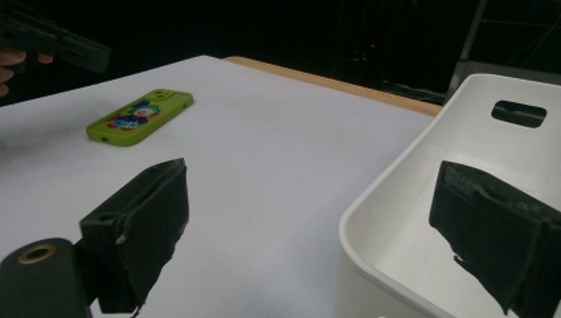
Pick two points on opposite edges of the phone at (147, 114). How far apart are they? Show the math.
True size ≈ 15.4 cm
Edges: (98, 141), (189, 92)
Apparent size = sqrt((189 - 98)^2 + (141 - 92)^2) = 103 px
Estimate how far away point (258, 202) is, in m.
0.27
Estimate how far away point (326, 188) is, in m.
0.28
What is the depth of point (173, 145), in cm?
35.4
